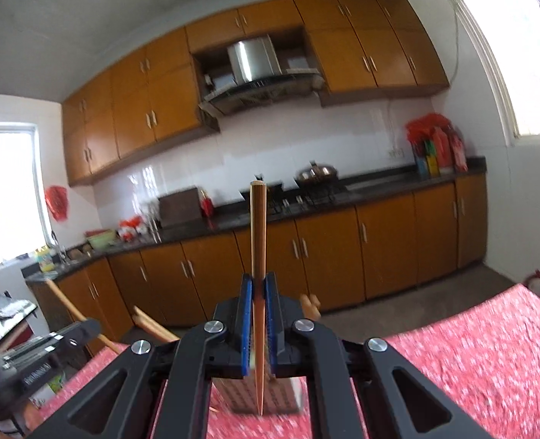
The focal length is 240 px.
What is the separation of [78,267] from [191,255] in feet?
2.946

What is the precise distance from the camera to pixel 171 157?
197.9 cm

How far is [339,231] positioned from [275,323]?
1379mm

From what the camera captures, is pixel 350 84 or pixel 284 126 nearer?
pixel 350 84

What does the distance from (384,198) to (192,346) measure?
1.466 metres

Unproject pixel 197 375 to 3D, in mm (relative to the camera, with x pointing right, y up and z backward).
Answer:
(-18, -40, -49)

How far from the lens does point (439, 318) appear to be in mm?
1075

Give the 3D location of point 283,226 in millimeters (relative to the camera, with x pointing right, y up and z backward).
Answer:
(83, -43, -1413)

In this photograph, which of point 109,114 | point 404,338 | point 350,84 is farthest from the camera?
point 109,114

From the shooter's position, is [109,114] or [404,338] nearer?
[404,338]

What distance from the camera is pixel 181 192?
1965 mm

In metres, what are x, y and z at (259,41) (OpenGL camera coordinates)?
(-0.059, 1.356, -1.433)

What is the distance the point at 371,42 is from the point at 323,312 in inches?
80.17

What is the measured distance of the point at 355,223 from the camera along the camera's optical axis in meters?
1.371

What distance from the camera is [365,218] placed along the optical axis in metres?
1.360

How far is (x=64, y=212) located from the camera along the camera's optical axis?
1616 mm

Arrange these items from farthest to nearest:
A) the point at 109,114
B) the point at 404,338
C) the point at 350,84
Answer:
the point at 109,114
the point at 350,84
the point at 404,338

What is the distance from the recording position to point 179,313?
1613mm

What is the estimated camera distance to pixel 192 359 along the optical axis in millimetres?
55

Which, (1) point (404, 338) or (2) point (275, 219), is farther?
(2) point (275, 219)

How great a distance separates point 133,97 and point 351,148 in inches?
73.77

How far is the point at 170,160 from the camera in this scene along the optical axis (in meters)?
1.984

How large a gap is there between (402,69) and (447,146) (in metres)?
0.668
